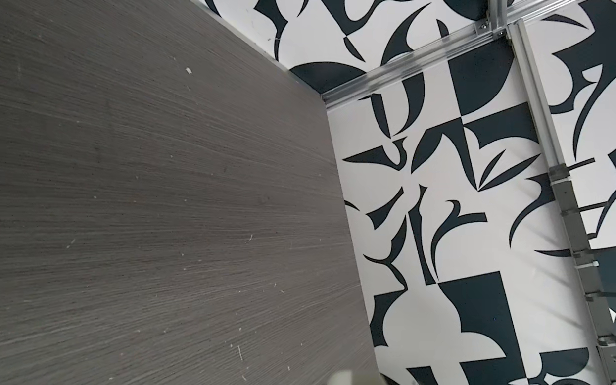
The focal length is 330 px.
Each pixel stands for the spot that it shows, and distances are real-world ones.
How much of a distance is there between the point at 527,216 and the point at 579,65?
29.8cm

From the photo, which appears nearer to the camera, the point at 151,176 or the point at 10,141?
the point at 10,141

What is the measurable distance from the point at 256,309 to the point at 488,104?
604 mm

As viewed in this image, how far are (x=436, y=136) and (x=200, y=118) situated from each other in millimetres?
504

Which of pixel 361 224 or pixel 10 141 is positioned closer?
pixel 10 141

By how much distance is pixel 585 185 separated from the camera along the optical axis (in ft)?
1.84

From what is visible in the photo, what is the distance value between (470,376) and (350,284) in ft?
1.05

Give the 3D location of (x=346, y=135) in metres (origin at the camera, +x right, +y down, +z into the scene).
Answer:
(0.104, -0.133, 0.846)

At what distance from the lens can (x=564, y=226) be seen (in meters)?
0.57

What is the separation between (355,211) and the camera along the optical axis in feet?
2.67

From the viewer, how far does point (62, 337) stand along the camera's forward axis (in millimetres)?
271

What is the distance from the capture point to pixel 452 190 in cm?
69.5

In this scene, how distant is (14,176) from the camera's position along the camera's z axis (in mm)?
282

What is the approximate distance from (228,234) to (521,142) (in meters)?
0.59

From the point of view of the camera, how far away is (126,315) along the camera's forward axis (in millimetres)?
311

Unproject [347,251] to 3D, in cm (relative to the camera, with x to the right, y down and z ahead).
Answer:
(9.0, 11.9, 70.9)

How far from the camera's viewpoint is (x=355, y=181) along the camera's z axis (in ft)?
2.69

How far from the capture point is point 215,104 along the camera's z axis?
48.6cm

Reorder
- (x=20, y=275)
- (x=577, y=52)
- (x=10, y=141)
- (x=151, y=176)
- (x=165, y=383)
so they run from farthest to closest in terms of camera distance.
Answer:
1. (x=577, y=52)
2. (x=151, y=176)
3. (x=165, y=383)
4. (x=10, y=141)
5. (x=20, y=275)

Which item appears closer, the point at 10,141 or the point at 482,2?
the point at 10,141

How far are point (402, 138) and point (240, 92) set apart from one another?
395 mm

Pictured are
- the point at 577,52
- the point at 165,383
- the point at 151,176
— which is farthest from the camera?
the point at 577,52

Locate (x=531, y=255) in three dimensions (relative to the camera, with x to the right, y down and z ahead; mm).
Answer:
(453, 118, 598)
